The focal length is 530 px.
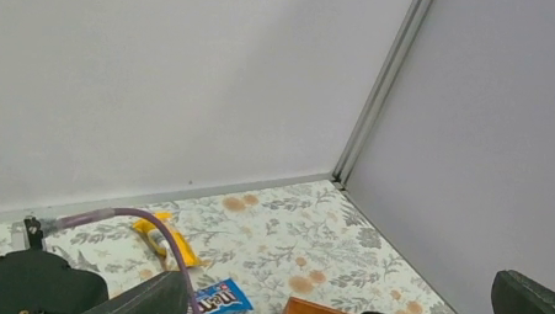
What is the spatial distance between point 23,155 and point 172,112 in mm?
208

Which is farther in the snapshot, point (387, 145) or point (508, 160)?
point (387, 145)

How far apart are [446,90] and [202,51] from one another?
0.441 meters

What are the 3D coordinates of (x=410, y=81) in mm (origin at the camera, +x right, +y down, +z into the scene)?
(259, -144, 1016)

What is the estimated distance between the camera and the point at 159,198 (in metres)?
0.901

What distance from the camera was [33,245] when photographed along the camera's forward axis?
0.429 m

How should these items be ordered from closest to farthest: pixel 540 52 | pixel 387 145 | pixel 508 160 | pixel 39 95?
pixel 39 95 → pixel 540 52 → pixel 508 160 → pixel 387 145

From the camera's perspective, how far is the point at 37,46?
0.679 m

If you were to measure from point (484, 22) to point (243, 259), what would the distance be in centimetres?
56.4

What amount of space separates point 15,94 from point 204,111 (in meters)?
0.268

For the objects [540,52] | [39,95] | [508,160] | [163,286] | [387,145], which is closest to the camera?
[163,286]

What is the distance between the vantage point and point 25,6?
25.40 inches

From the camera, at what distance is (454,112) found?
3.089ft

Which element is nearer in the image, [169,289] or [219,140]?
[169,289]

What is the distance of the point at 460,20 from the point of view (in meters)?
0.920

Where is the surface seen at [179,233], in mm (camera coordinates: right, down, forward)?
(-145, 116, 813)

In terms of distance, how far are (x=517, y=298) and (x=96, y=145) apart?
29.71 inches

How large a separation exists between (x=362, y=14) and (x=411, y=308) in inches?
20.09

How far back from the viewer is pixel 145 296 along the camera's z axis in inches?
4.74

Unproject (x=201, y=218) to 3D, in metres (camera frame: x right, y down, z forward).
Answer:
(-0.122, 0.103, 0.886)

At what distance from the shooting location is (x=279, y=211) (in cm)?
97.0

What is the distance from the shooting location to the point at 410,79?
101.6 cm
